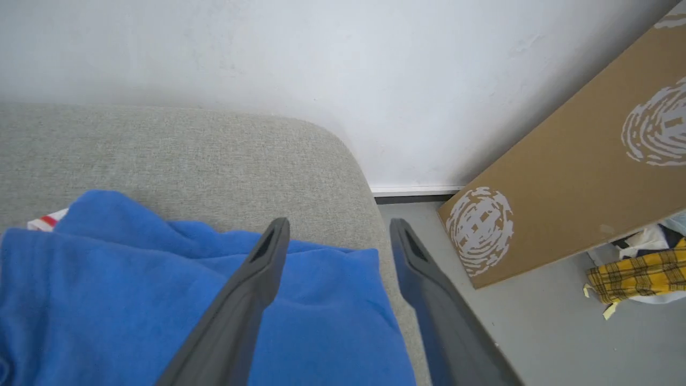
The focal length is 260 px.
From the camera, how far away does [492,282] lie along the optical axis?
0.62 m

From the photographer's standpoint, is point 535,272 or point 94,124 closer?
point 94,124

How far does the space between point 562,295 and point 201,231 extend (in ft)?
3.17

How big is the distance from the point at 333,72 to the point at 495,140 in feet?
1.41

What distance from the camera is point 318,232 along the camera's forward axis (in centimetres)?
22.8

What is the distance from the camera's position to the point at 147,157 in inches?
8.41

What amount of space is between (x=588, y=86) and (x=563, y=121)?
6.5 cm

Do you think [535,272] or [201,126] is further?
[535,272]

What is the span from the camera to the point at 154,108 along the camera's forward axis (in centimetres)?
25.6

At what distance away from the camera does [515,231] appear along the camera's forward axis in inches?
22.22

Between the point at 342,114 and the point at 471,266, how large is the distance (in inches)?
20.25

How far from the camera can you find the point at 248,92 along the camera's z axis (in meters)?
0.37

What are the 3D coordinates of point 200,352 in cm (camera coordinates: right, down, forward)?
(-3.1, 3.5, 5.6)

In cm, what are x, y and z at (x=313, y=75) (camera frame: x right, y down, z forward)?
(-3.9, -16.2, 36.7)

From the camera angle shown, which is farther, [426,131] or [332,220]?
[426,131]

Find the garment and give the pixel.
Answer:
[106,279]

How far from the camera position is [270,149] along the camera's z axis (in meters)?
0.27

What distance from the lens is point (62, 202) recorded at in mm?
170
